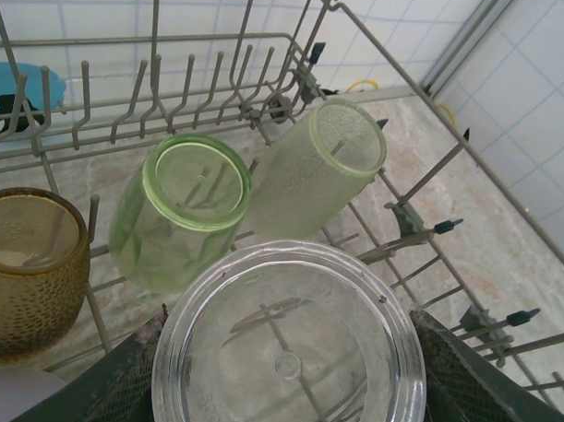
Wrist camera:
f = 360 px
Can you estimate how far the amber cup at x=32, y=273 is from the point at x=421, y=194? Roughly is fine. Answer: A straight line from the point at x=421, y=194 to the amber cup at x=32, y=273 would be 427 millimeters long.
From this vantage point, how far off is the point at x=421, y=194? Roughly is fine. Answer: The depth of the point at x=421, y=194 is 467 millimeters.
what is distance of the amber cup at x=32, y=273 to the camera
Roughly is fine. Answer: From the look of it, the amber cup at x=32, y=273 is 158 millimeters from the camera.
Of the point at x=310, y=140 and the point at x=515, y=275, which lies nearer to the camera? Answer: Comparing the point at x=310, y=140 with the point at x=515, y=275, the nearer to the camera is the point at x=310, y=140.
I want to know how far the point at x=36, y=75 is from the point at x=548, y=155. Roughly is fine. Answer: Going straight from the point at x=36, y=75 to the point at x=548, y=155 covers 672 millimeters.
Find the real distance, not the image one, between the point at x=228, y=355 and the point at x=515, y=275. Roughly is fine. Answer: Straight-line distance, the point at x=228, y=355 to the point at x=515, y=275: 463 millimeters.
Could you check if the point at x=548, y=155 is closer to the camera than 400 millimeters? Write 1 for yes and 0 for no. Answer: 0
